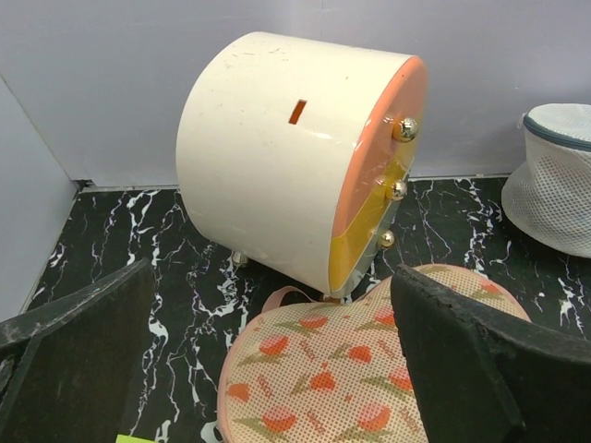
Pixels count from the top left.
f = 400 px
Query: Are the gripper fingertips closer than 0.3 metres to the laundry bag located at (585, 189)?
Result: No
